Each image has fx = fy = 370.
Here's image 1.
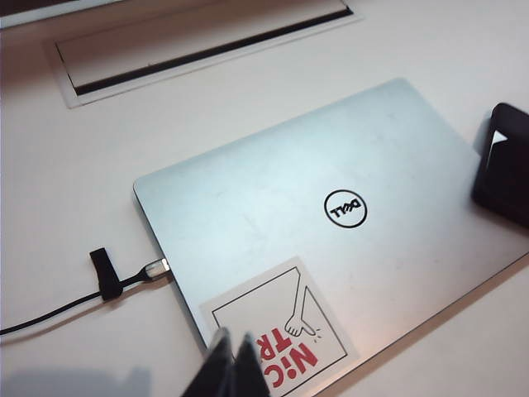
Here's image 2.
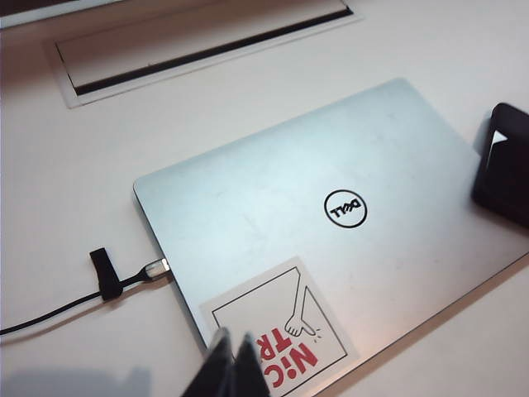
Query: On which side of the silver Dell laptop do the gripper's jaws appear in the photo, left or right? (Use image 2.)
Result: left
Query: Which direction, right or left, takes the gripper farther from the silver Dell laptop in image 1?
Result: left
